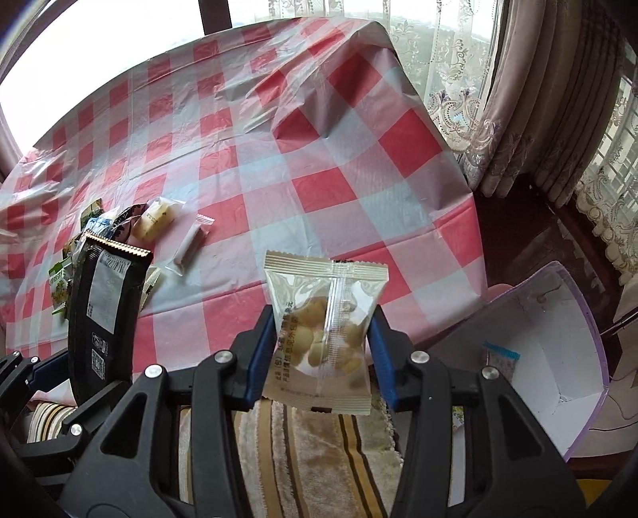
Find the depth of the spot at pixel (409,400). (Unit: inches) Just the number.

2.5

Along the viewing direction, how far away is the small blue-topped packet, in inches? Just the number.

9.9

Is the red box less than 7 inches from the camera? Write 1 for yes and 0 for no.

No red box in this image

